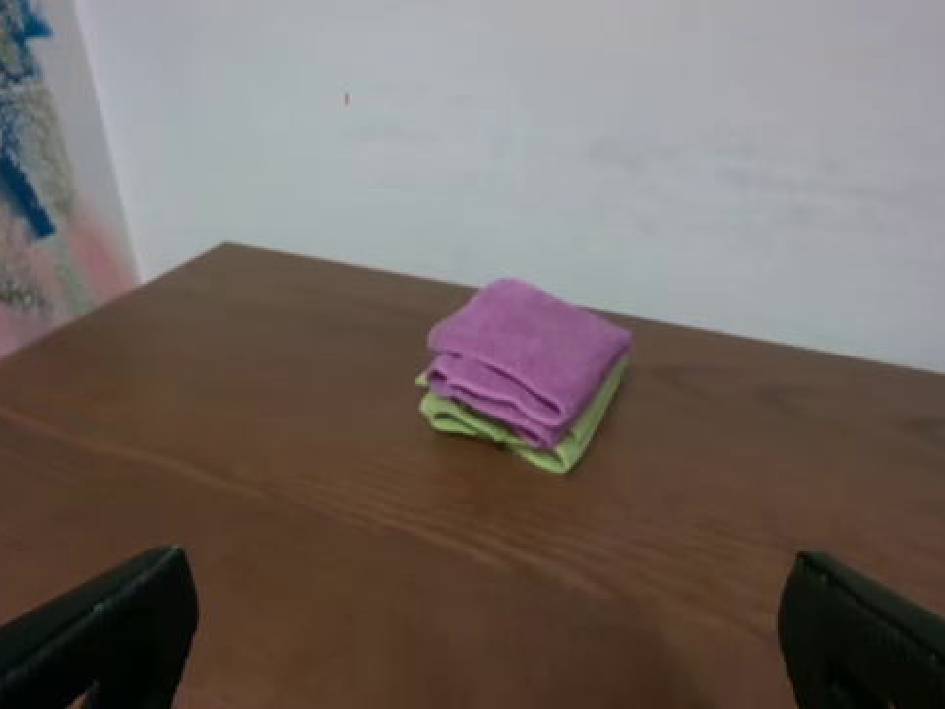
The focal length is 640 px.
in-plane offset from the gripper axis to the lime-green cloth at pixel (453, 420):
2.2 cm to the left, 17.1 cm down
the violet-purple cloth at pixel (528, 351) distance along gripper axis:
31.8 cm
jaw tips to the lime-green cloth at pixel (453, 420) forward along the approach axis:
32.1 cm
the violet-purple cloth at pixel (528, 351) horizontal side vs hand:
right
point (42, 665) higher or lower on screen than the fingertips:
lower
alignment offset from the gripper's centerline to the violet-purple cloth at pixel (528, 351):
3.0 cm to the right, 11.5 cm down
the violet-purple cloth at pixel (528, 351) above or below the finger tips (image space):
above
